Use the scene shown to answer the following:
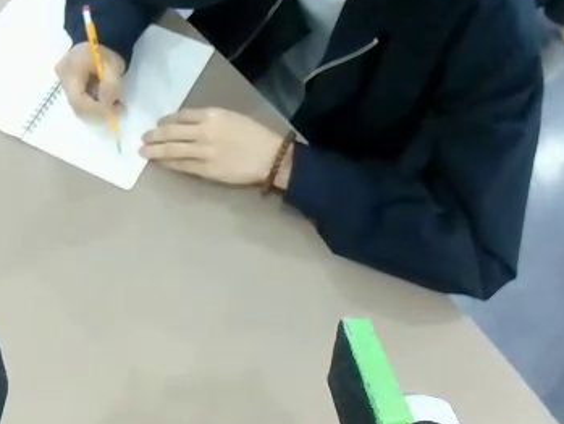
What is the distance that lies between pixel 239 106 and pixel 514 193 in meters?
0.312

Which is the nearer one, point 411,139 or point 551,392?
point 411,139

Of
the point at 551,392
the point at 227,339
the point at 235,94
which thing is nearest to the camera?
the point at 227,339

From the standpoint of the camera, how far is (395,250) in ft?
1.808

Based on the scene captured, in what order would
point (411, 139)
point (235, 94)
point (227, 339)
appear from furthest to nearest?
point (235, 94) → point (411, 139) → point (227, 339)

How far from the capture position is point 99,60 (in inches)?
22.20

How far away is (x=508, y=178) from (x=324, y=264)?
201mm

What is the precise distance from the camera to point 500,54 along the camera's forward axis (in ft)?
1.570

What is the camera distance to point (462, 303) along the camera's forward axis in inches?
60.46

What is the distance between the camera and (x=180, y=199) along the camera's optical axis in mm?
598

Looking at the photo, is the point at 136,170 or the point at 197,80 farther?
the point at 197,80

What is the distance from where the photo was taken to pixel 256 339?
0.552 metres

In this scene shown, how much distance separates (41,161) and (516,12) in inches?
19.59

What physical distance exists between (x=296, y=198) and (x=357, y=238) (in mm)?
71

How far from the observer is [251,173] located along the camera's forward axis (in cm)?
57.9

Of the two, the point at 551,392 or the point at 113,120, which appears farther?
the point at 551,392

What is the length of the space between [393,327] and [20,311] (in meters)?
0.370

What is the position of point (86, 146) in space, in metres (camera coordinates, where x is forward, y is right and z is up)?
(0.607, -0.210, 0.071)

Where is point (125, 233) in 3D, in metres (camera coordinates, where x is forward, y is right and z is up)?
(0.576, -0.157, -0.022)

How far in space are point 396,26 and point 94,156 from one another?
13.33 inches

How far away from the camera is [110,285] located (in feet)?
1.817

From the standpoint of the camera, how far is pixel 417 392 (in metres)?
0.552

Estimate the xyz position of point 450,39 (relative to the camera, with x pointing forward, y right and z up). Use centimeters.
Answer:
(50.0, 15.4, 15.3)
